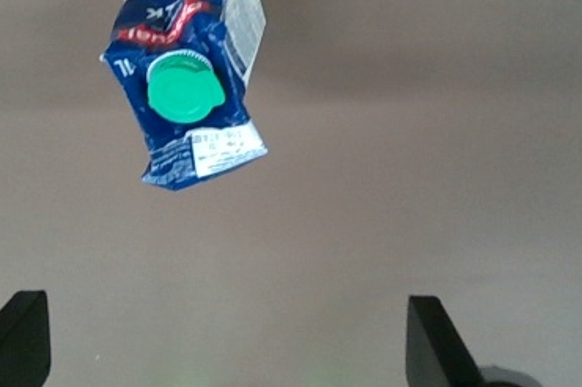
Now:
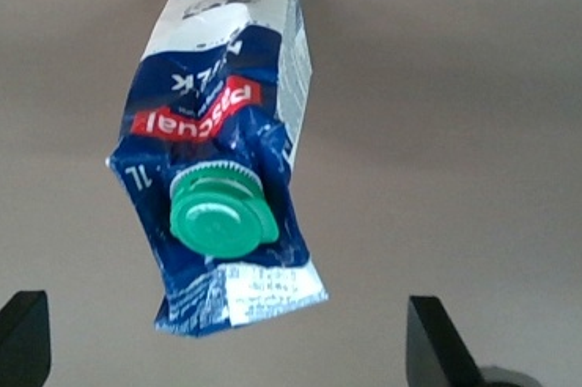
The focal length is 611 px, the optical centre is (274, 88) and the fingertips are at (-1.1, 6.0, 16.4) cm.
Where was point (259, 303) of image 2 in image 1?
[217, 158]
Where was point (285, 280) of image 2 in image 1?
[234, 138]
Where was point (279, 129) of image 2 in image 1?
[220, 25]
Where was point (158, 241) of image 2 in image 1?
[140, 113]
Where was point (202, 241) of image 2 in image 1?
[172, 110]
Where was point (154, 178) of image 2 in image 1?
[135, 68]
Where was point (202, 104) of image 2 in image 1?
[168, 23]
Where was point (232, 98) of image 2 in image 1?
[188, 10]
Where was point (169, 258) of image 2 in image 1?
[150, 125]
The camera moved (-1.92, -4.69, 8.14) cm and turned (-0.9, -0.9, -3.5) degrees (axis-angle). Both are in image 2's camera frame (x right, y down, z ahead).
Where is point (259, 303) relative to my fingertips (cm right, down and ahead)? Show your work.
In image 1: (217, 158)
Lens distortion: small
Without the rotation = (217, 158) rotated by (0.9, 0.9, 3.5) degrees = (223, 145)
Shift in y = 145 - 303 = -158 px
Pixels from centre = 145 - 88 = 57 px
Depth = (focal length * move down - pixels from centre * move ahead) / shift = (611 * (-4.69) - 57 * 8.14) / (-158) = (-2865.59 - 463.98) / (-158) = -3329.57 / (-158) = 21.1 cm
Right of the camera = (x - centre x) * depth / focal length = (259 - 274) * 21.1 / 611 = -0.5 cm
Down from the camera = (y - centre y) * depth / focal length = (303 - 88) * 21.1 / 611 = 7.4 cm
From the fingertips = (right, down, depth) - fingertips = (-0.5, 7.4, 21.1) - (-1.1, 6.0, 16.4) = (0.6, 1.4, 4.7) cm
Between the fingers? no
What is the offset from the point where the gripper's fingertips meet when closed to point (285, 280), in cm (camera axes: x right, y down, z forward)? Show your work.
In image 1: (234, 138)
Lens distortion: small
Without the rotation = (234, 138) rotated by (0.9, 0.9, 3.5) degrees = (241, 126)
Shift in y = 126 - 280 = -154 px
Pixels from centre = 126 - 88 = 38 px
Depth = (focal length * move down - pixels from centre * move ahead) / shift = (611 * (-4.69) - 38 * 8.14) / (-154) = (-2865.59 - 309.32) / (-154) = -3174.91 / (-154) = 20.6 cm
Right of the camera = (x - centre x) * depth / focal length = (285 - 274) * 20.6 / 611 = 0.4 cm
Down from the camera = (y - centre y) * depth / focal length = (280 - 88) * 20.6 / 611 = 6.5 cm
From the fingertips = (right, down, depth) - fingertips = (0.4, 6.5, 20.6) - (-1.1, 6.0, 16.4) = (1.5, 0.5, 4.2) cm
Between the fingers? no
